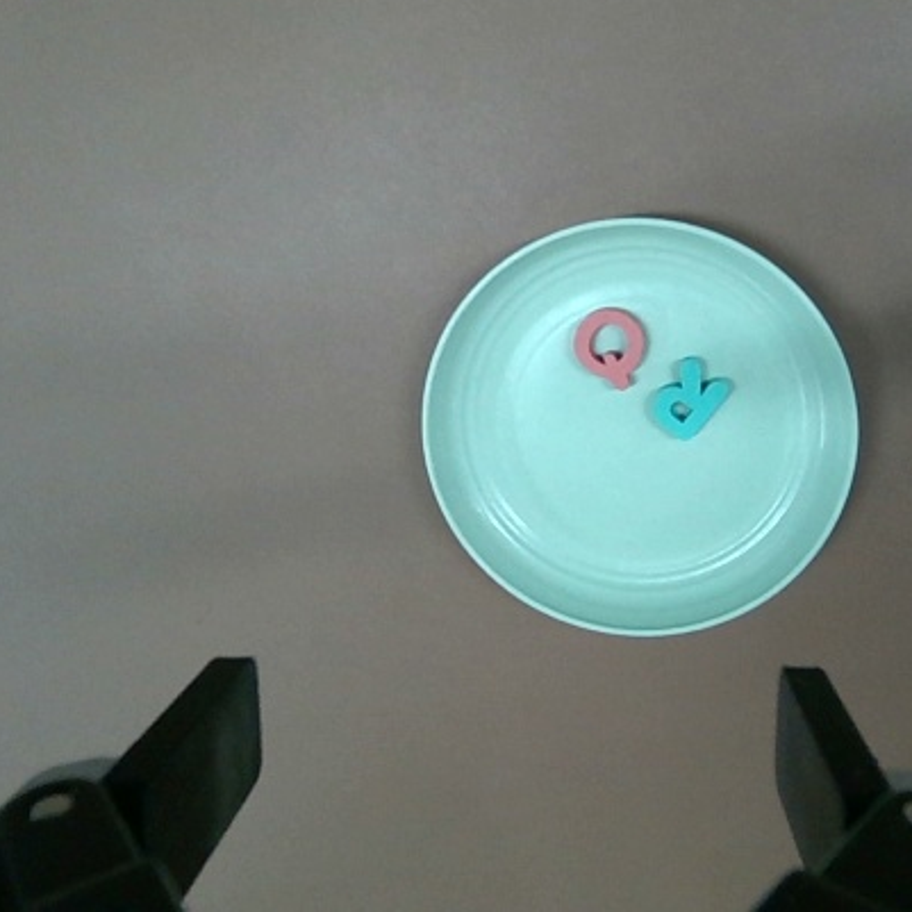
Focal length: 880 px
Query: What distance along the pointing axis separates the jaws from the green plate at <524, 481>?
a: 0.272 meters
b: 0.138 meters
Result: a
